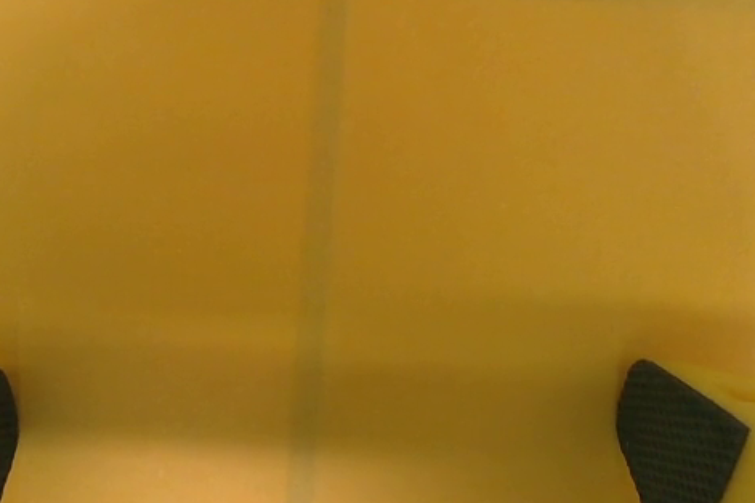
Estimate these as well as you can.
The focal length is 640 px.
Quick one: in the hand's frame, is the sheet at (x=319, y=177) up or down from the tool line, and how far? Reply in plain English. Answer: The up/down move of the end effector in its own frame that lines it up with the sheet at (x=319, y=177) is 0.030 meters up.
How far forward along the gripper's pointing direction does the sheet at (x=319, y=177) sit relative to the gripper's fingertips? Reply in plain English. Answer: The sheet at (x=319, y=177) lies ahead of the gripper tips, along the gripper axis, by 0.014 meters.
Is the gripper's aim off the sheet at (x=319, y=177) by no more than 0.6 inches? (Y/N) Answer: N
